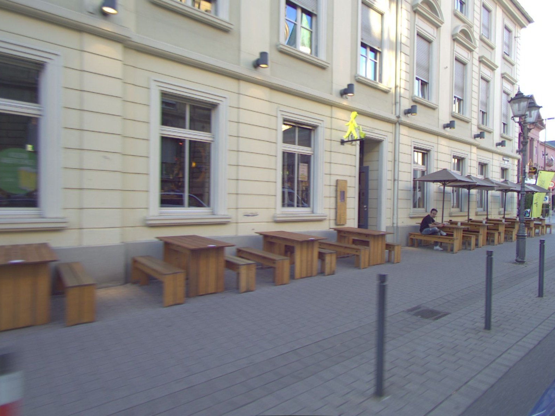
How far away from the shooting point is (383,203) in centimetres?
1087

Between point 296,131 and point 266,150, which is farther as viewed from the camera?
point 296,131

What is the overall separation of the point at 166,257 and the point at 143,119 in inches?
94.3

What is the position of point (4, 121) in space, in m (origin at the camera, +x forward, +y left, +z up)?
(7.94, 6.07, 1.85)

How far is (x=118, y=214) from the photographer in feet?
19.4

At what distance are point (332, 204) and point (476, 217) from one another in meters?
9.12

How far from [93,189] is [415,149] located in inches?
428

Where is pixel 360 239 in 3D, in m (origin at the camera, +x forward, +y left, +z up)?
(9.28, -2.26, -0.82)

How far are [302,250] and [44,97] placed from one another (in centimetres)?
483

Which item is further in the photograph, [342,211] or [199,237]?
[342,211]

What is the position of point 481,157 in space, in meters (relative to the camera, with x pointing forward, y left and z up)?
(15.42, -9.42, 2.23)

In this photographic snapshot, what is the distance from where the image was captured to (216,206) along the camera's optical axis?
7282 mm

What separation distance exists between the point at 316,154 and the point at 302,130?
758 millimetres

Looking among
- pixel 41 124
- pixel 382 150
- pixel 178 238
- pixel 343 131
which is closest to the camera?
pixel 41 124

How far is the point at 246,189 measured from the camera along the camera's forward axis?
7582mm

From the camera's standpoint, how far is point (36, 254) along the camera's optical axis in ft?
14.0

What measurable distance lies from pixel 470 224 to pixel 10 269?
1299 cm

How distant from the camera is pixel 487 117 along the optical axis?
53.0 feet

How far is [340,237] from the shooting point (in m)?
8.87

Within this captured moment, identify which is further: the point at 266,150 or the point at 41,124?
the point at 266,150

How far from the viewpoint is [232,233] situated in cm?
741

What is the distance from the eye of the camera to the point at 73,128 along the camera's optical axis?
18.0 ft

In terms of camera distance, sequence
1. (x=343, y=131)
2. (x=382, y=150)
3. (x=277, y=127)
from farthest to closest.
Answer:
(x=382, y=150)
(x=343, y=131)
(x=277, y=127)
